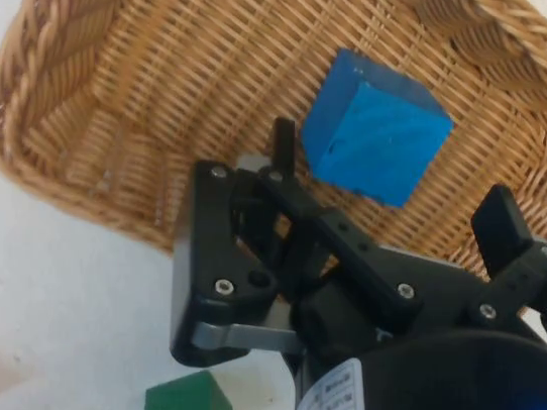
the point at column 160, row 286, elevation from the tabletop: 0 millimeters
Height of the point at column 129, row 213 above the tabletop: 63 millimeters
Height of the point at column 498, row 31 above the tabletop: 49 millimeters
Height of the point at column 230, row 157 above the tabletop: 15 millimeters
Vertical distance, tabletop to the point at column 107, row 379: 0 millimeters
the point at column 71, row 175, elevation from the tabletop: 58 millimeters
